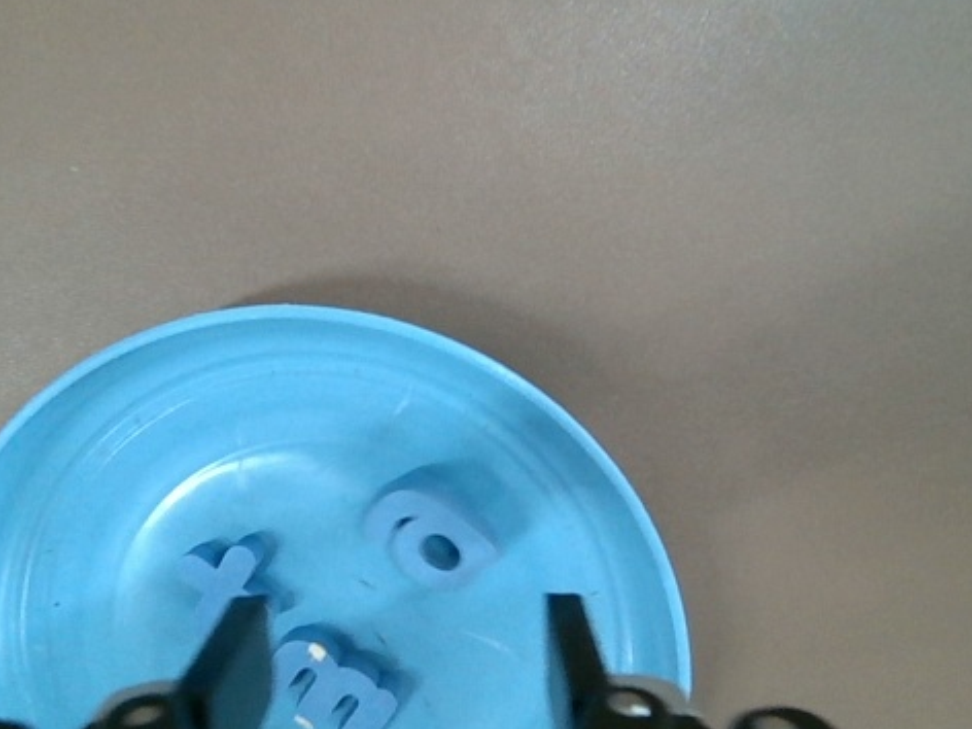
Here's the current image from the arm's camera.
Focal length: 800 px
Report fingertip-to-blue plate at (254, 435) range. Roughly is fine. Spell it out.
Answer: seven centimetres
